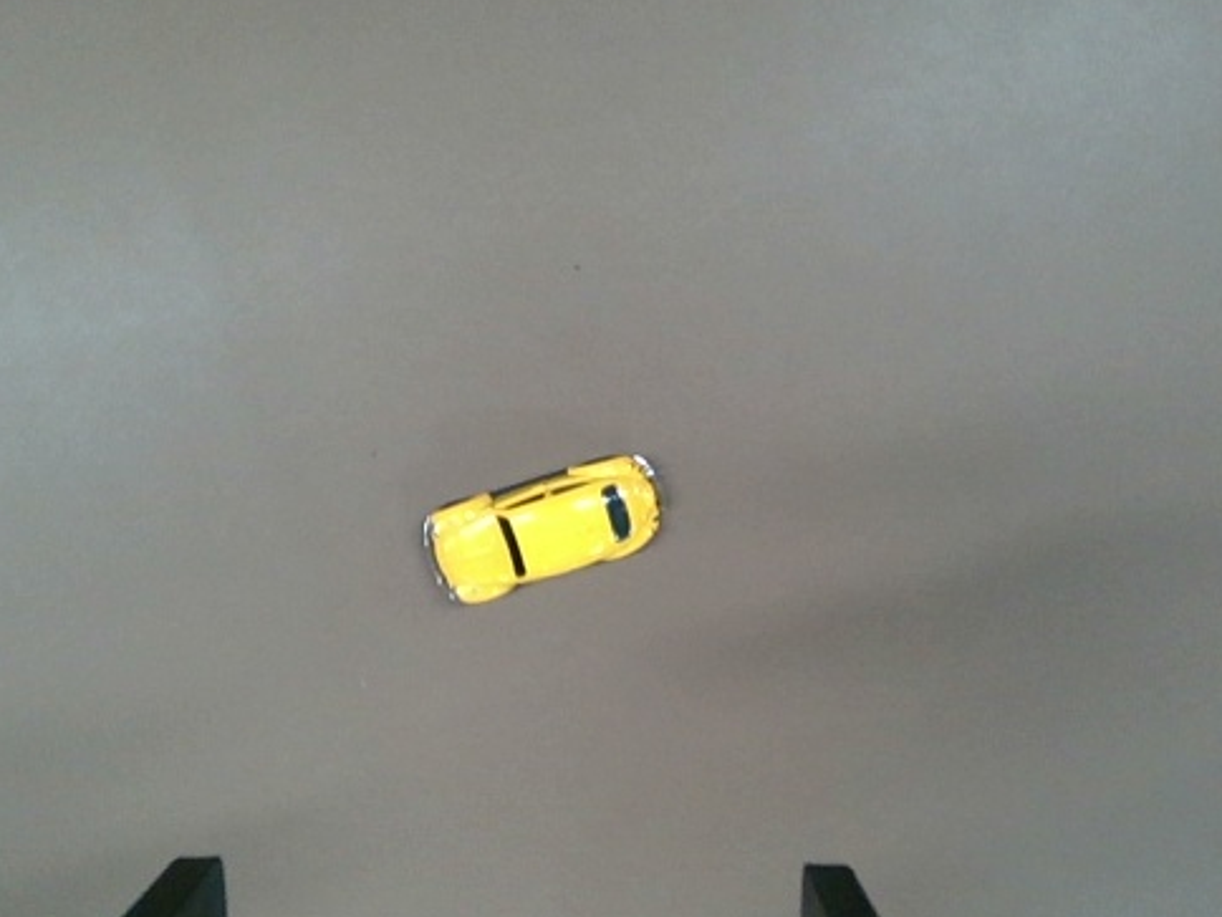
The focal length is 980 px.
> Measured side to side, is the yellow beetle car larger than 8 centimeters? Reply YES or NO.
NO.
> Sanity check: how long is the yellow beetle car really? Give it in centimetres. Leave out the unit.
10.8
